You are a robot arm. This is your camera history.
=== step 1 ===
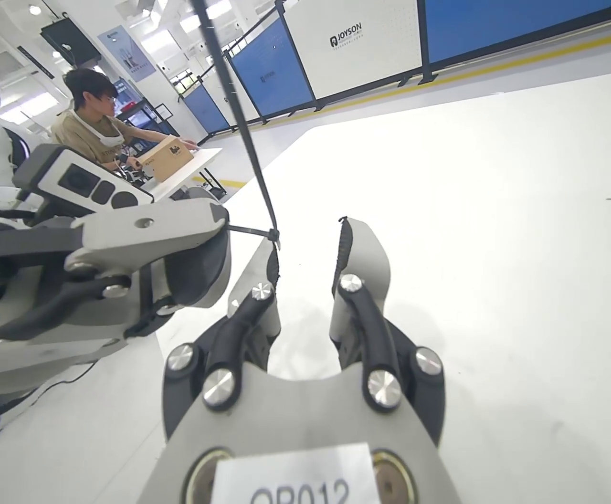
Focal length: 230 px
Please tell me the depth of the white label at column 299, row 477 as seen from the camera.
approximately 43 millimetres
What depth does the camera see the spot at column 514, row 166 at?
approximately 232 millimetres
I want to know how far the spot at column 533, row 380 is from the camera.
approximately 128 millimetres
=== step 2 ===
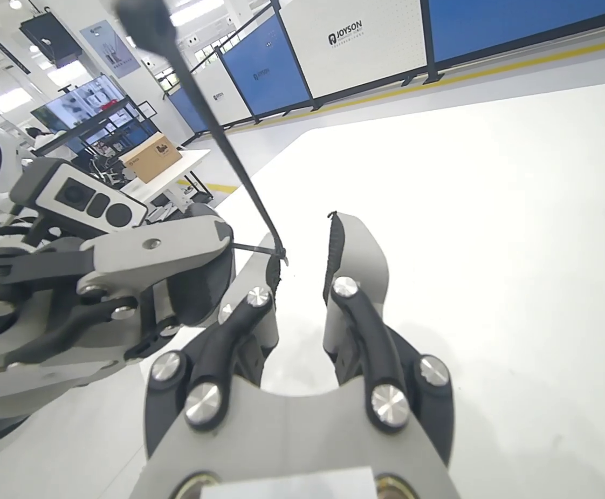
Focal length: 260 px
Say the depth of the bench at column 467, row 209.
approximately 245 millimetres
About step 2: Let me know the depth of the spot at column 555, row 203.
approximately 208 millimetres
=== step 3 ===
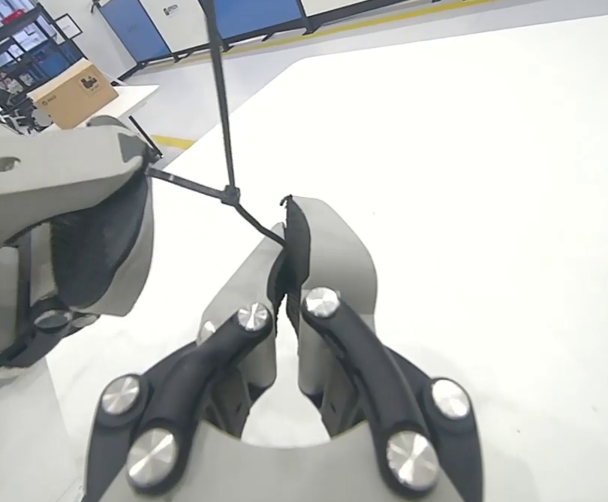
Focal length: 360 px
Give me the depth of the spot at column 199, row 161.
approximately 482 millimetres
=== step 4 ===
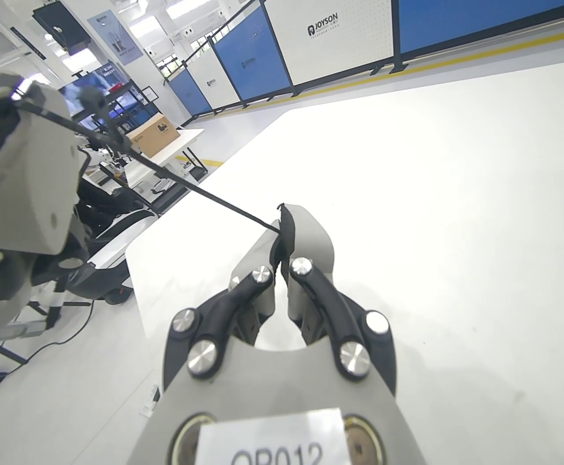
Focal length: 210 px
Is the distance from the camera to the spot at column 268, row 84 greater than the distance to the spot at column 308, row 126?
yes
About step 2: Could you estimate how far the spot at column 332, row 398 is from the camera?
approximately 64 millimetres
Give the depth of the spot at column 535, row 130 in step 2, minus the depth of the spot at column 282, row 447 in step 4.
232 millimetres
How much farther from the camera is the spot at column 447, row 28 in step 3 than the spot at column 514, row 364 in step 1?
1655 millimetres
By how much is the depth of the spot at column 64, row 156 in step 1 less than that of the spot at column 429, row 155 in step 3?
172 millimetres
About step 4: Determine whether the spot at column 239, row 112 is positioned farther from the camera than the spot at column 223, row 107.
no
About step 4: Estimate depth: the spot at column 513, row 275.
approximately 142 millimetres
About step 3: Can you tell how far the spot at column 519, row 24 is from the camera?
approximately 1522 millimetres
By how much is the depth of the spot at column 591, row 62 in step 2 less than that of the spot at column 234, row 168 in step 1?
1598 millimetres
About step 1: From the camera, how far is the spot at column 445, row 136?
approximately 321 millimetres
